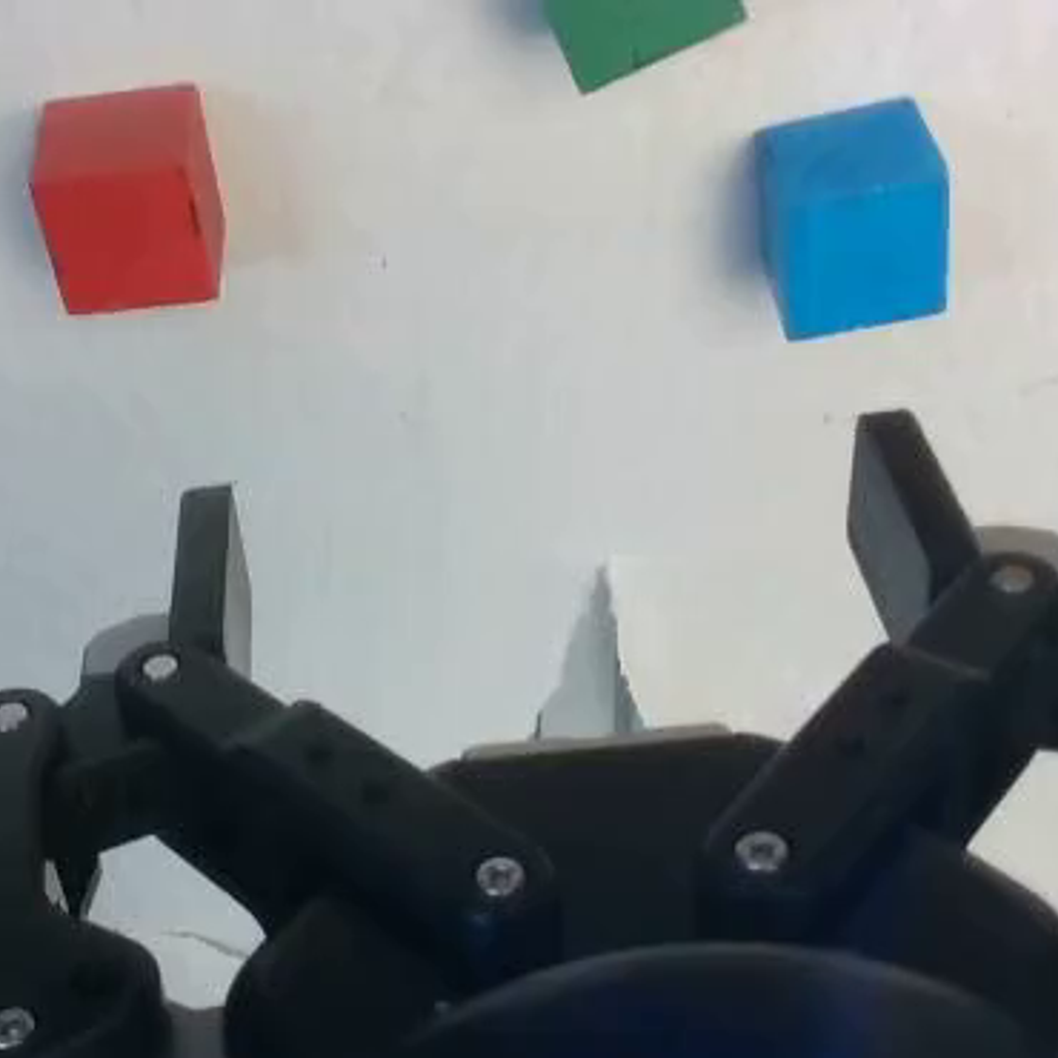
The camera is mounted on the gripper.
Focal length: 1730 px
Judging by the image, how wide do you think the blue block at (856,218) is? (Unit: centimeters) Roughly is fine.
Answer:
Roughly 6 centimetres.
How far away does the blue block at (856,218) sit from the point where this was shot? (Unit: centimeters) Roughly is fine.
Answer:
Roughly 53 centimetres.
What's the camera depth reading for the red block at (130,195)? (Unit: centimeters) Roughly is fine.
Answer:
Roughly 53 centimetres.
